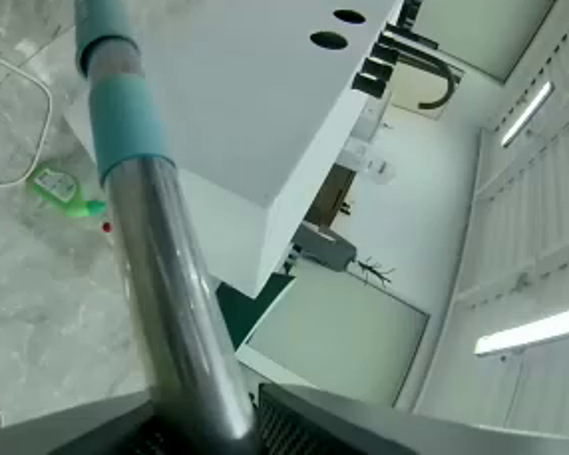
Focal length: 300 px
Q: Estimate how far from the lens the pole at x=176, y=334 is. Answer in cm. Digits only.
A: 8.7
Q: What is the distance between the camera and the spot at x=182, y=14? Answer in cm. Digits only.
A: 79.9
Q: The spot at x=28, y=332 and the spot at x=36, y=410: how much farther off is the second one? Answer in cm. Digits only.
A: 15.9
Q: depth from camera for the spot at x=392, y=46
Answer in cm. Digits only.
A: 90.1
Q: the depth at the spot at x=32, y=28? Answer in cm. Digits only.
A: 40.8
